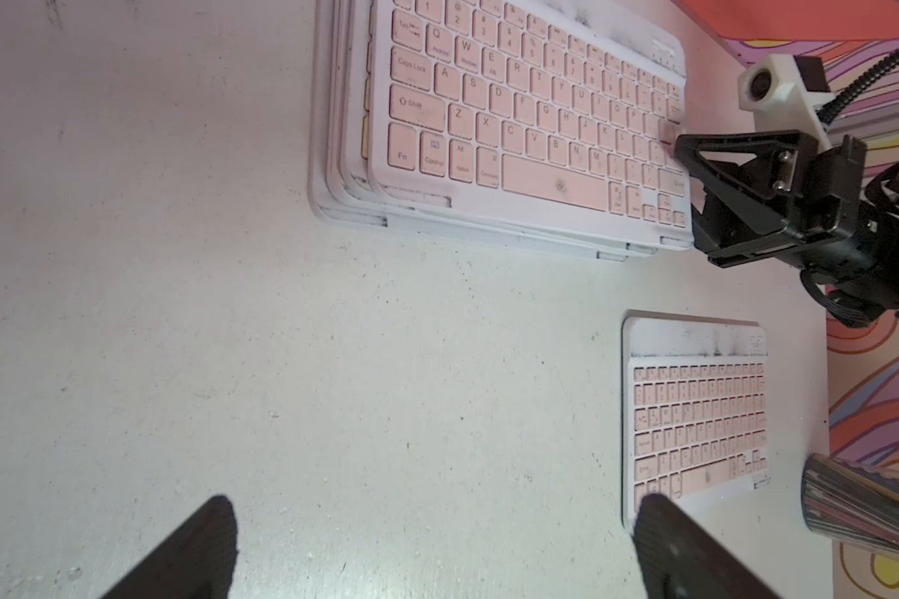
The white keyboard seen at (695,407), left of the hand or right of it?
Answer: right
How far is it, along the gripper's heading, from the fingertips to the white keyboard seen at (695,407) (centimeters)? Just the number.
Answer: 23.2
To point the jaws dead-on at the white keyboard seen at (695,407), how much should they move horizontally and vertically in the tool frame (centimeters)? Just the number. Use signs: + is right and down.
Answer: (23.0, 18.3)
